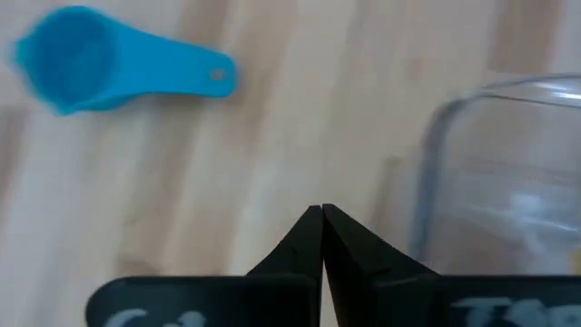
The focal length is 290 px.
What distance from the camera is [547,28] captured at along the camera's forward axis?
7.78 inches

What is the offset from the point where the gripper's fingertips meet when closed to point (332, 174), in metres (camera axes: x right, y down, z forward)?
(0.017, -0.013, 0.093)

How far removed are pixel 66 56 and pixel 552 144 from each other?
0.332 meters

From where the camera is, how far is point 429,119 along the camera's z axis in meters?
0.200

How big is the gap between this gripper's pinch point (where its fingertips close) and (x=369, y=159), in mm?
104

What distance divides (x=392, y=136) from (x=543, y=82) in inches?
4.21

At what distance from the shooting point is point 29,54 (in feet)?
0.617

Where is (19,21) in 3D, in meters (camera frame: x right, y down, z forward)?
(-0.213, -0.113, 0.227)

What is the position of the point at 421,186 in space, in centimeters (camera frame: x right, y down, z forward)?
(8.7, 1.3, 19.7)

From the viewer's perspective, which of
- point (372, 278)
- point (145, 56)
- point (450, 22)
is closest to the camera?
point (372, 278)

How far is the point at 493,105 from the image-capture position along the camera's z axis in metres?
0.197

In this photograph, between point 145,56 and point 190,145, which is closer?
point 145,56

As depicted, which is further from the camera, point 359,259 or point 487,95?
point 487,95

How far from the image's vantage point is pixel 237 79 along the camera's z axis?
0.695 feet

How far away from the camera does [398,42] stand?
0.205 meters

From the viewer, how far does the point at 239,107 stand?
21.0 centimetres

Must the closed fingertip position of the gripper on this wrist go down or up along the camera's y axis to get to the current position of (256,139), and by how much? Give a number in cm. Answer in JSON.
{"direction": "up", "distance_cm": 3.8}

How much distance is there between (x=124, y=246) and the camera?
0.210 meters

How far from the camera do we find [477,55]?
0.200 meters

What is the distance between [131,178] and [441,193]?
21.8 centimetres

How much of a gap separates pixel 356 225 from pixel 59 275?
0.235m

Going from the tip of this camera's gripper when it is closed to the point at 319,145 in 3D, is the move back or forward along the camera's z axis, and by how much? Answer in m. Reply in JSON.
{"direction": "forward", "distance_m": 0.095}

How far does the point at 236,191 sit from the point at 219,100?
0.218ft

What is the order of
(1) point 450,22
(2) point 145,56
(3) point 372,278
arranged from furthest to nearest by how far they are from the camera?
1. (1) point 450,22
2. (2) point 145,56
3. (3) point 372,278

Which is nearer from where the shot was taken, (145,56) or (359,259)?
(359,259)

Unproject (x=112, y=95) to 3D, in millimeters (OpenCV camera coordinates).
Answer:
(-113, -44, 182)

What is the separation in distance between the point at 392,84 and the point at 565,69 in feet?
0.374
